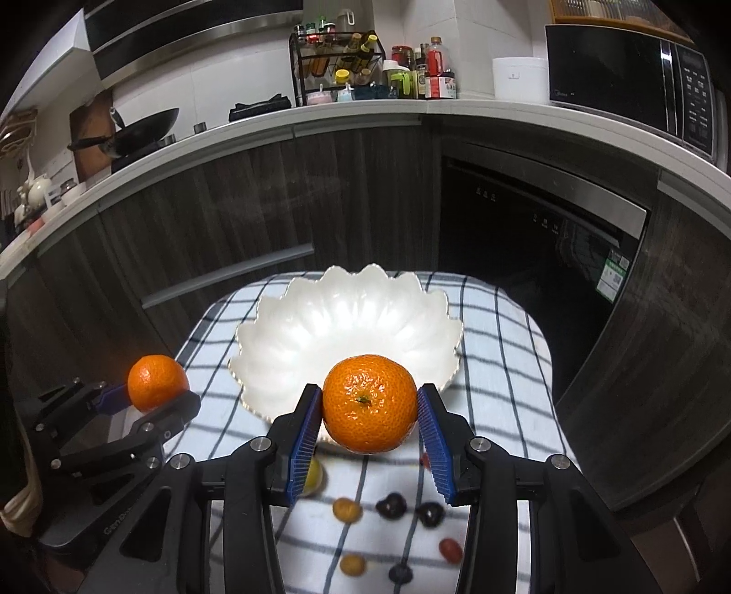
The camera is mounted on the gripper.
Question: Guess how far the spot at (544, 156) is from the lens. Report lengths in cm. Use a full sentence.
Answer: Relative to the camera, the spot at (544, 156) sits at a depth of 38.7 cm.

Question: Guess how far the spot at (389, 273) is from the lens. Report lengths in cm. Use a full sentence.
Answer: Relative to the camera, the spot at (389, 273) sits at a depth of 51.8 cm.

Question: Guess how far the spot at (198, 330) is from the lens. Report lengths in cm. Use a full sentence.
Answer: Relative to the camera, the spot at (198, 330) sits at a depth of 43.6 cm.

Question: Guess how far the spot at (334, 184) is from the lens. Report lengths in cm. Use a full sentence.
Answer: Relative to the camera, the spot at (334, 184) sits at a depth of 69.7 cm.

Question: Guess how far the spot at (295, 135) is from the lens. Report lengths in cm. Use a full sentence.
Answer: Relative to the camera, the spot at (295, 135) sits at a depth of 57.7 cm.

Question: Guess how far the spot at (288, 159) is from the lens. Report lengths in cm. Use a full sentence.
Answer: Relative to the camera, the spot at (288, 159) sits at a depth of 61.2 cm.

